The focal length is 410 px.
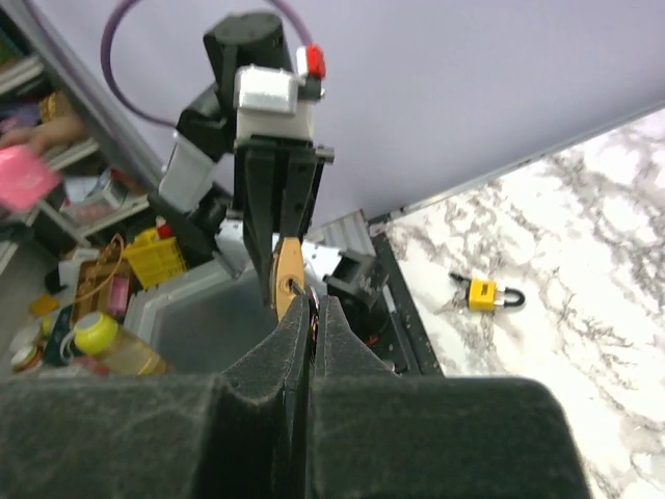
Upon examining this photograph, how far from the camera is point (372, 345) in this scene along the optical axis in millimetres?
636

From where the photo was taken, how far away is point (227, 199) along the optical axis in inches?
25.26

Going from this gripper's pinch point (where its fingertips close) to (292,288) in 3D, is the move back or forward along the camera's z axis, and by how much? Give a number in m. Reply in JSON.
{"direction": "forward", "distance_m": 0.085}

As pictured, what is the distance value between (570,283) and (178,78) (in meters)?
0.671

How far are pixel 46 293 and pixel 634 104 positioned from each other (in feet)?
10.005

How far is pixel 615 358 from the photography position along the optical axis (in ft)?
1.630

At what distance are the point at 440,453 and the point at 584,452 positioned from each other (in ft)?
1.758

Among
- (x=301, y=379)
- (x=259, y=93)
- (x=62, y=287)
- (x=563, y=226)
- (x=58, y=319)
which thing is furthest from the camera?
(x=62, y=287)

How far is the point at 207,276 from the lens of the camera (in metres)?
0.919

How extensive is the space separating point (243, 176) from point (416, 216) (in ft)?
1.723

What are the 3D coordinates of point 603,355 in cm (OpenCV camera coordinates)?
(33.5, 12.9, 50.4)

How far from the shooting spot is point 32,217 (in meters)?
2.241

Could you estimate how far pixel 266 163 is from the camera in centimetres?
30.6

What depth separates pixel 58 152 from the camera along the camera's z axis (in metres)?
2.000

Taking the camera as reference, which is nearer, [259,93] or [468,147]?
[259,93]

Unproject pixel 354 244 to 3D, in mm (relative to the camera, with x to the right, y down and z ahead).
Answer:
(39, -14, 812)

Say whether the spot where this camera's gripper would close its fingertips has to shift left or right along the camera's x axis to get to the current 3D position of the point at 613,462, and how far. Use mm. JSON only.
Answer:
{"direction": "right", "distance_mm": 303}

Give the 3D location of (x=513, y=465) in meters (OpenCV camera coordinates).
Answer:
(0.013, 0.016, 0.030)

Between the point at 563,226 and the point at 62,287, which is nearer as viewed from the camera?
the point at 563,226

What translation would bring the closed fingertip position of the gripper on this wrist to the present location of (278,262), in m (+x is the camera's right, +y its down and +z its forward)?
(-0.027, -0.013, 0.089)

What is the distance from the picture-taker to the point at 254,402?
0.133 feet

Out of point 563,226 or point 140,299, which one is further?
point 140,299

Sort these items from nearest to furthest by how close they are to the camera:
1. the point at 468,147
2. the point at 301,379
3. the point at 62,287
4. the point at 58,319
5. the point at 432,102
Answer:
the point at 301,379 < the point at 432,102 < the point at 468,147 < the point at 58,319 < the point at 62,287

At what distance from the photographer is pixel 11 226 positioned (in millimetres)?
2103

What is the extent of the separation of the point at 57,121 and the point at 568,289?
2.180 m

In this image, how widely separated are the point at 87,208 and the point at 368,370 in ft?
8.161

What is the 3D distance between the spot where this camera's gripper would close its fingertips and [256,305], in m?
0.675
